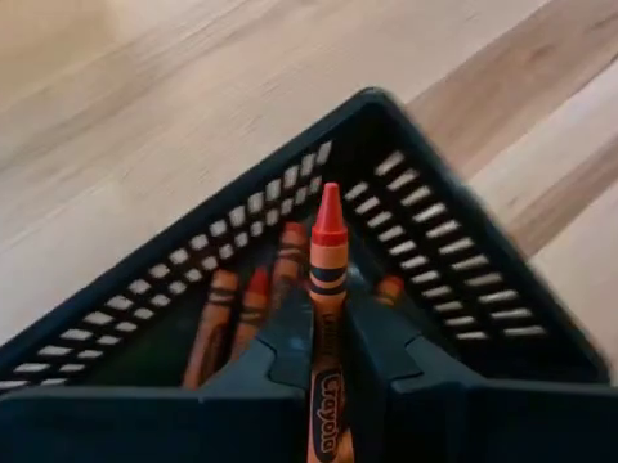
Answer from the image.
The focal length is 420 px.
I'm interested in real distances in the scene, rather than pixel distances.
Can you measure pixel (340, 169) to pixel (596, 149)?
140 millimetres
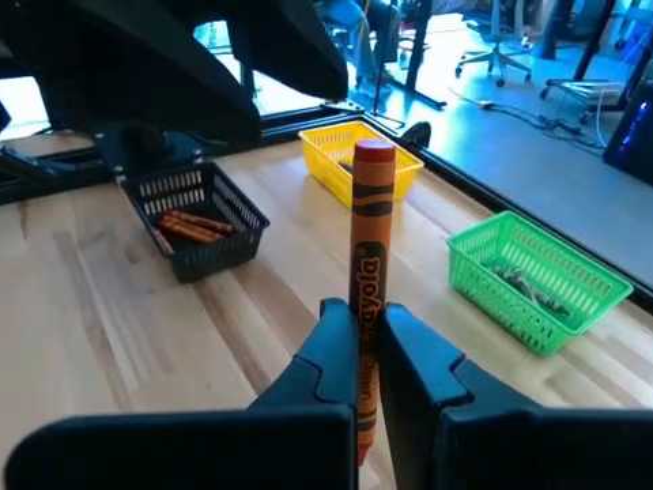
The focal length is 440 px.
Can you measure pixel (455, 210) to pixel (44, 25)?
554 millimetres
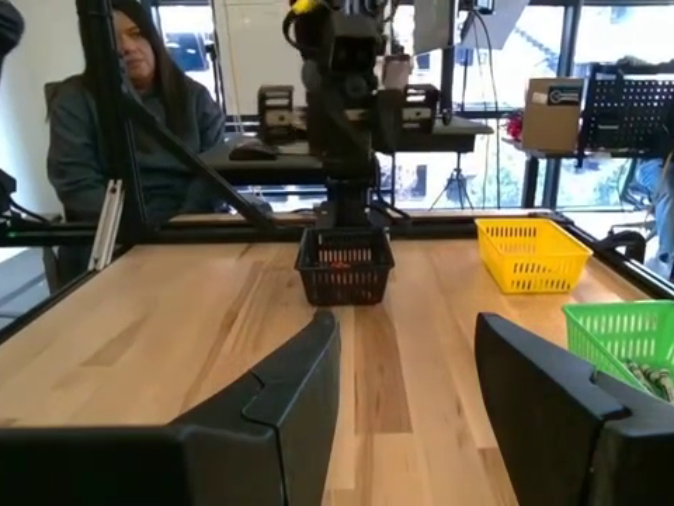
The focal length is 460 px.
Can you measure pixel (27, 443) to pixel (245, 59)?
3047 millimetres
